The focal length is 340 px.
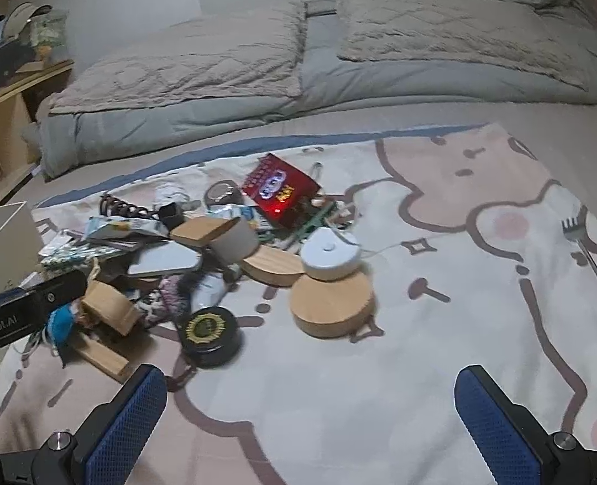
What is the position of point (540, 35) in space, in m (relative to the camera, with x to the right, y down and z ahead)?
(0.652, -0.594, 0.632)

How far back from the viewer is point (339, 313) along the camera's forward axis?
244 mm

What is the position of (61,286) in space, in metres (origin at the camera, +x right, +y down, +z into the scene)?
(-0.149, 0.024, 0.176)

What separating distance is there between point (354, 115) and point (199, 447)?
2.244ft

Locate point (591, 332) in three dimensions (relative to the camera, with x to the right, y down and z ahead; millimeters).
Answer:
(227, 65, 185)

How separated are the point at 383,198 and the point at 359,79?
0.468 meters

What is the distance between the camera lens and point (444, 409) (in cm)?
17.8

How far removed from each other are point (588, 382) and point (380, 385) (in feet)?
0.511

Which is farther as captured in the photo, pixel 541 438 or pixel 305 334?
pixel 305 334

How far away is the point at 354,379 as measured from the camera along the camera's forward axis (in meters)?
0.212

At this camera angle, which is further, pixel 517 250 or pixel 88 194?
pixel 88 194

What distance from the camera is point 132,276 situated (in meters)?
0.313

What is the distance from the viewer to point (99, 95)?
72.0 cm

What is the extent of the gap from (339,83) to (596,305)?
27.04 inches

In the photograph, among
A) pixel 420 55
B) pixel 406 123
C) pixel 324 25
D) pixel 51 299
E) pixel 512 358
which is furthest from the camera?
pixel 324 25

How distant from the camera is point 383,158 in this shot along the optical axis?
0.450m

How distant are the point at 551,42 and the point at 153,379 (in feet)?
3.550

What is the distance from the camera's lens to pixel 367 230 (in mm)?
343

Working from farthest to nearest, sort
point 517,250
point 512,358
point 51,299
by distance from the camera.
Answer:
point 517,250, point 512,358, point 51,299

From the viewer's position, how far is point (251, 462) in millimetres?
175

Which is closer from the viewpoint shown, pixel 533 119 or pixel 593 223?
pixel 593 223

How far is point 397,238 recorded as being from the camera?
1.056 feet

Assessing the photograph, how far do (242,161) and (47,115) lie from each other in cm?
69.1
